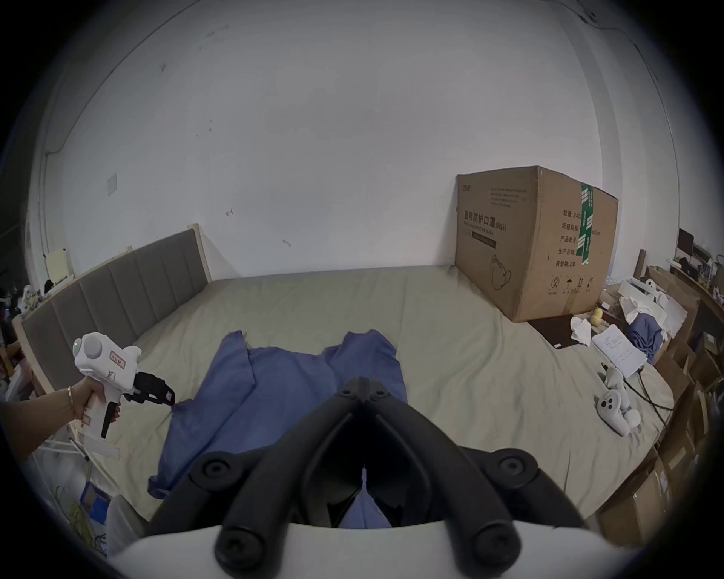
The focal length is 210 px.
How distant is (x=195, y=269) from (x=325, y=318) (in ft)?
3.11

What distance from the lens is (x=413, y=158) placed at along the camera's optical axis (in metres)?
0.93

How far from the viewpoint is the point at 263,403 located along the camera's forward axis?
0.38 meters

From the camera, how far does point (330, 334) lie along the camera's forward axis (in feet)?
2.00

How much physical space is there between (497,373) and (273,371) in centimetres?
53.5

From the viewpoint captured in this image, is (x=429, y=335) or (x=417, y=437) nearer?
(x=417, y=437)

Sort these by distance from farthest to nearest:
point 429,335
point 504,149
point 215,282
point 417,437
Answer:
point 215,282
point 504,149
point 429,335
point 417,437

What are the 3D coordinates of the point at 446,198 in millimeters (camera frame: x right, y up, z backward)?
(446, 483, -1006)

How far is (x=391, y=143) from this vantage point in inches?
35.27

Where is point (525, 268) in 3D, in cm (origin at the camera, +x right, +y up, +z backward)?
(49.7, 6.6, -52.5)

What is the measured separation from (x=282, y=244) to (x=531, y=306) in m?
1.18

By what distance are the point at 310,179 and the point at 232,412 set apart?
1.03 metres

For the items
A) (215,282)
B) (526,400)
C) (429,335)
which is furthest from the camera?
(215,282)

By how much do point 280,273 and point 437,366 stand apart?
100.4 cm

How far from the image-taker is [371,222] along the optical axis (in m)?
1.07

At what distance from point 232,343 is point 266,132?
103.7 centimetres

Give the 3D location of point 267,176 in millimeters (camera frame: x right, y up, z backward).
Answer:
(-495, 596, -959)

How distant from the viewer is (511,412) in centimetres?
31.3

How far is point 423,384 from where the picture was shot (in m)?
0.42

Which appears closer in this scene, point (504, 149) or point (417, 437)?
point (417, 437)

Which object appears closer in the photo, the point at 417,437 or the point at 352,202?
the point at 417,437

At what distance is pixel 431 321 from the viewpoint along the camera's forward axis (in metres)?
0.64

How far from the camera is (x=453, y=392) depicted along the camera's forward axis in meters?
0.39
